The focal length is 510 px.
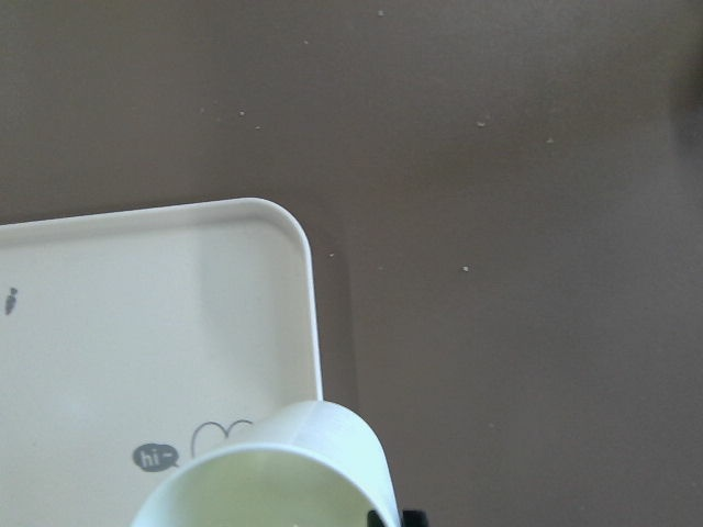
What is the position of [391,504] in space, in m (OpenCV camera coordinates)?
(0.013, 0.085, 0.177)

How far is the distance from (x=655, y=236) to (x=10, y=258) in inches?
14.48

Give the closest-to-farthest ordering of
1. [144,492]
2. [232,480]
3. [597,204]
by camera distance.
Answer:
[232,480] → [597,204] → [144,492]

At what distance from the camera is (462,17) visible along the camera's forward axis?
274mm

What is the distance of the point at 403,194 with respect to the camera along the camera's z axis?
27.5cm

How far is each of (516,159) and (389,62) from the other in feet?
0.289

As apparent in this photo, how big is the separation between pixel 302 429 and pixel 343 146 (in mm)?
154

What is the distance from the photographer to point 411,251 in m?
0.273

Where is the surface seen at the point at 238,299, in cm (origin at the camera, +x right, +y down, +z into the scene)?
(-6.4, 2.1, 28.7)

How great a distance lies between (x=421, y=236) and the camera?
27.2 centimetres

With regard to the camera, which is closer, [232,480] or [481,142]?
[232,480]

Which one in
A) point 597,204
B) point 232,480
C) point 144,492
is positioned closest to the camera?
point 232,480

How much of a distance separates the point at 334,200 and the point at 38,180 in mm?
189

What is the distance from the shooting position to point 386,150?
0.911 feet

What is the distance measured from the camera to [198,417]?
11.33 inches

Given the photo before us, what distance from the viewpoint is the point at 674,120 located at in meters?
0.252

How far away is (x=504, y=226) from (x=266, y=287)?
0.436 feet

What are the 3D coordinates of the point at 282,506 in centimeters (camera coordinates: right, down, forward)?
(-2.8, 9.9, 20.4)

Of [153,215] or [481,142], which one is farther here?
[153,215]

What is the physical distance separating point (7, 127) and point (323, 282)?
0.753 ft

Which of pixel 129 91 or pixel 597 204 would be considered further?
pixel 129 91

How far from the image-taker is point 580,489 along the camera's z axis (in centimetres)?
25.2

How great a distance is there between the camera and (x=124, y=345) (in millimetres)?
298
